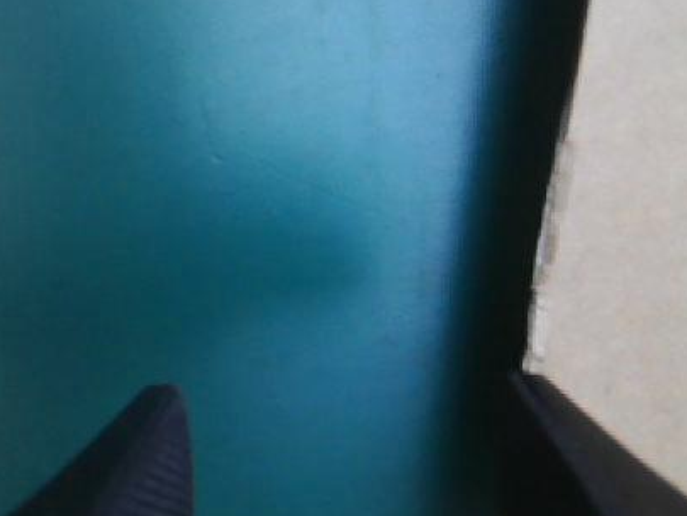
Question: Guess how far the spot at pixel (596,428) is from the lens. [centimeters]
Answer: 10.1 centimeters

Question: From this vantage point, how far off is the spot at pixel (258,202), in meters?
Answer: 0.154 meters

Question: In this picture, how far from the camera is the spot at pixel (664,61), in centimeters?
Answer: 16.3 centimeters

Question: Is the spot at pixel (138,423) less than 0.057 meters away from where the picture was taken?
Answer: no

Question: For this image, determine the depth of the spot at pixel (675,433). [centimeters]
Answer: 18.8 centimeters

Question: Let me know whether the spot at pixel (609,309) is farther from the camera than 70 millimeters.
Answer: yes

